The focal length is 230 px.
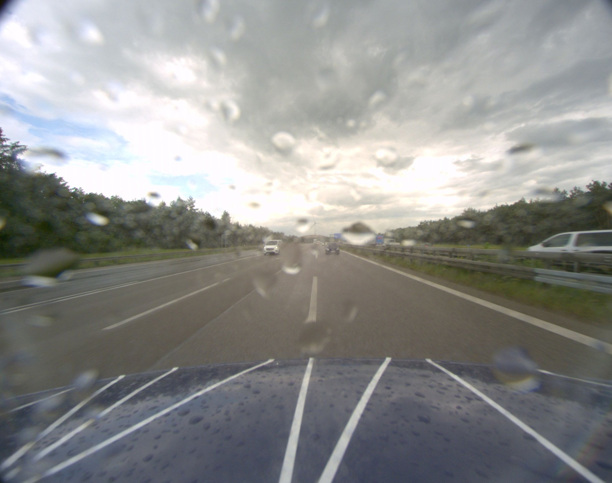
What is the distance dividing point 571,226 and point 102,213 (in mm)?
86468

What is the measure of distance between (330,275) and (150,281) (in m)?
8.67

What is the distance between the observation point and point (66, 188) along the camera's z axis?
1555 inches

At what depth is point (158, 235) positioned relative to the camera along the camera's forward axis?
52.9 m

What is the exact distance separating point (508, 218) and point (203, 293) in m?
84.3

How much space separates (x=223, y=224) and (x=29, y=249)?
46184mm

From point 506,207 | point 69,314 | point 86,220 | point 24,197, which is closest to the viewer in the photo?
point 69,314

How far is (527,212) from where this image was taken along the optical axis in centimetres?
5664

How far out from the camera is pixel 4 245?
2419 cm

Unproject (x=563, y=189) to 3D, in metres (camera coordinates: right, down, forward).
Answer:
(55.72, -11.31, 47.68)

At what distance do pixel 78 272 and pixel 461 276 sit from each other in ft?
76.6

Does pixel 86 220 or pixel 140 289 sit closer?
pixel 140 289

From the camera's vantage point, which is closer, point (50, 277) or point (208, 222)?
point (50, 277)

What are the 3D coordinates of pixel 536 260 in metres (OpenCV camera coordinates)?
(5.62, 0.48, 5.36)

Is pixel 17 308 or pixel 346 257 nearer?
pixel 17 308

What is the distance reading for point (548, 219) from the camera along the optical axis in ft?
145

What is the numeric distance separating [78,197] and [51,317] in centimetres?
5598

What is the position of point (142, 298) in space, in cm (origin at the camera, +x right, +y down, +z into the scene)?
(-525, 185, 745)

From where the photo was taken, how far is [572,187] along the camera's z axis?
46.4 meters

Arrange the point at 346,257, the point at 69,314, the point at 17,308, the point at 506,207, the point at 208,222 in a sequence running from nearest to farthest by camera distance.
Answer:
the point at 69,314 < the point at 17,308 < the point at 346,257 < the point at 208,222 < the point at 506,207

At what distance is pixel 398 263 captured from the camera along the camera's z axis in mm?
13706

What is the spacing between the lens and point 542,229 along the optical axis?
147 ft

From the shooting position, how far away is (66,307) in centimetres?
675
